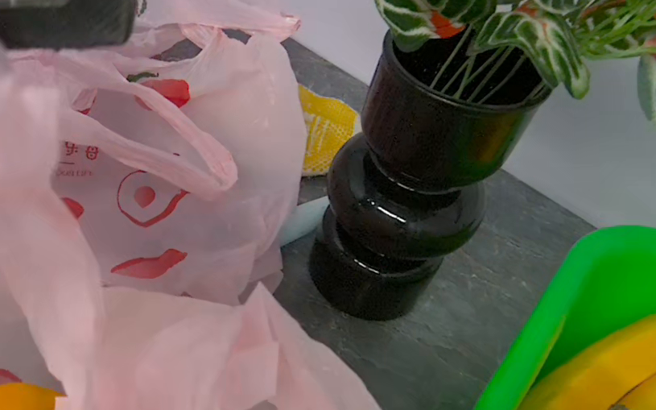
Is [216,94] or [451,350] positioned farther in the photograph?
[216,94]

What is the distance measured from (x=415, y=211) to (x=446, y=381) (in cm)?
12.4

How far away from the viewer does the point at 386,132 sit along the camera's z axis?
34.9 cm

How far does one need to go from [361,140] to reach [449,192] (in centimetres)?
6.9

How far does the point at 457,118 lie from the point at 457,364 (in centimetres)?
18.9

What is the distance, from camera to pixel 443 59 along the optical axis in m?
0.346

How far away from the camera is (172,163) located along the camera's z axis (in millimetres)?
415

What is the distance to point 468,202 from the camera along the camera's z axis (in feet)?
1.313

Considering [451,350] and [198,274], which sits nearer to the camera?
[198,274]

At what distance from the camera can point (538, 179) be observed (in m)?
0.621

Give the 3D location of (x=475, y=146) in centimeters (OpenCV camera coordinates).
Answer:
(7.4, -2.7, 34.0)

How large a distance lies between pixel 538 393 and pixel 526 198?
24.2 cm

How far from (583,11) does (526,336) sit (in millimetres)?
153

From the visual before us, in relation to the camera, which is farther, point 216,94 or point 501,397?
point 216,94

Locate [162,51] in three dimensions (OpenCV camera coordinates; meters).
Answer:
(-0.167, -0.145, 0.548)

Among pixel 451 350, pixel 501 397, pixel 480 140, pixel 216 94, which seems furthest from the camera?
pixel 216 94

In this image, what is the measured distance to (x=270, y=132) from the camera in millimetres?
478

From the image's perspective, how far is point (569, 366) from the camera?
406 mm

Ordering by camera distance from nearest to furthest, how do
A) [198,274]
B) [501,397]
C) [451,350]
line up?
1. [501,397]
2. [198,274]
3. [451,350]

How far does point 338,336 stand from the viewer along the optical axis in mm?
422

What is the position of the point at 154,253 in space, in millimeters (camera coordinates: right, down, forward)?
(-132, 32, 399)

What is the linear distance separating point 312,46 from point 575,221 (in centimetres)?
33.1

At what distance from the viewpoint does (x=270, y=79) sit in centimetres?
49.9
